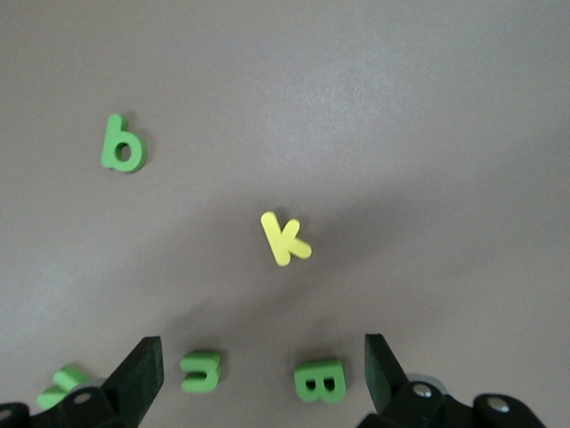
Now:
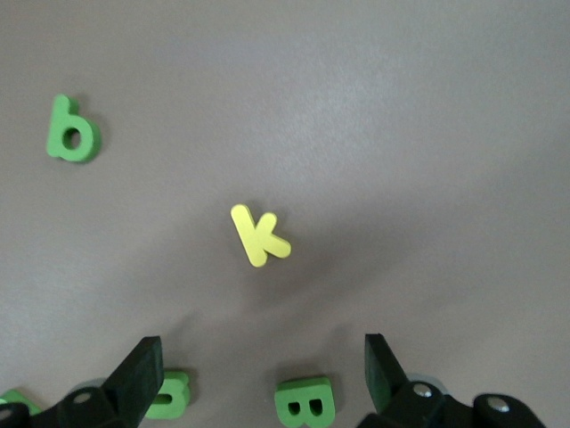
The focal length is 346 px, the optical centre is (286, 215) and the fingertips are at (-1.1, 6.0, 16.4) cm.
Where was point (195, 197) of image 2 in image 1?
[229, 205]
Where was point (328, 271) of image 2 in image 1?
[342, 268]
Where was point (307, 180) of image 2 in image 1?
[326, 187]
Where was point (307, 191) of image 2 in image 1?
[326, 197]
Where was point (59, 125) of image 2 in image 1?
[112, 140]
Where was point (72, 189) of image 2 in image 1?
[121, 195]
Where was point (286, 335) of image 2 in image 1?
[304, 323]
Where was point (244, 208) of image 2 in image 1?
[272, 215]
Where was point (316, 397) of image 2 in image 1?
[330, 376]
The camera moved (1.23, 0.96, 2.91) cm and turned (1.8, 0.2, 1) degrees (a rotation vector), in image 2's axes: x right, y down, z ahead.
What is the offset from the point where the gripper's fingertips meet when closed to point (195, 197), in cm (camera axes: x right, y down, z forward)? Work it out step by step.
Same point in image 1: (229, 205)
Lens distortion: small
Corrected for the turn = (229, 205) rotated by (-1.8, -0.2, -1) degrees = (228, 217)
Parallax in x = 228 − 195 = 33 px
Pixels from centre = 228 − 286 = -58 px
Depth = (focal length × move right − pixels from centre × move ahead) / parallax = (346 × 1.23 − (-58) × 2.91) / 33 = (425.58 − (-168.78)) / 33 = 594.36 / 33 = 18.0 cm
Right of the camera = (x − centre x) × depth / focal length = (195 − 286) × 18.0 / 346 = -4.7 cm
Down from the camera = (y − centre y) × depth / focal length = (197 − 215) × 18.0 / 346 = -0.9 cm
Offset = (right, down, depth) − fingertips = (-4.7, -0.9, 18.0) − (-1.1, 6.0, 16.4) = (-3.6, -6.9, 1.6) cm
If I closed now, would that point be between the fingertips? no
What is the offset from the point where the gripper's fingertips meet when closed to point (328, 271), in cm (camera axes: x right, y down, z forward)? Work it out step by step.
Same point in image 1: (342, 268)
Lens distortion: small
Corrected for the turn = (342, 268) rotated by (-1.8, -0.2, -1) degrees = (342, 278)
Parallax in x = 342 − 328 = 14 px
Pixels from centre = 342 − 286 = 56 px
Depth = (focal length × move right − pixels from centre × move ahead) / parallax = (346 × 1.23 − 56 × 2.91) / 14 = (425.58 − 162.96) / 14 = 262.62 / 14 = 18.8 cm
Right of the camera = (x − centre x) × depth / focal length = (328 − 286) × 18.8 / 346 = 2.3 cm
Down from the camera = (y − centre y) × depth / focal length = (271 − 215) × 18.8 / 346 = 3.0 cm
Offset = (right, down, depth) − fingertips = (2.3, 3.0, 18.8) − (-1.1, 6.0, 16.4) = (3.4, -3.0, 2.4) cm
If I closed now, would that point be between the fingertips? no
